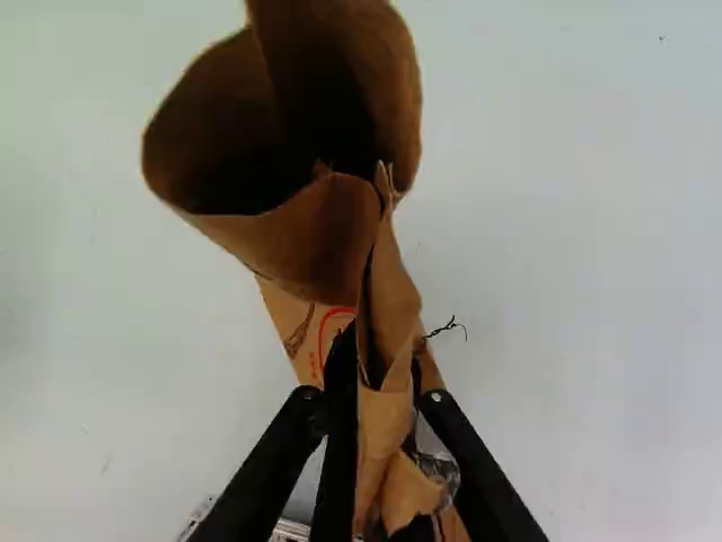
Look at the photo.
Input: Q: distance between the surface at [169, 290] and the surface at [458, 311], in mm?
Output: 608 mm
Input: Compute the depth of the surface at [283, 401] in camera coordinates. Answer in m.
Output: 0.550 m
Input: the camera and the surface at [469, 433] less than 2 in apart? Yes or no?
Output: no
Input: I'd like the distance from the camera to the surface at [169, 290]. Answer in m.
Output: 0.561 m
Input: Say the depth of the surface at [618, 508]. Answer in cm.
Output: 54.1 cm
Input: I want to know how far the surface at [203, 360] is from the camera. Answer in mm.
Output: 555 mm
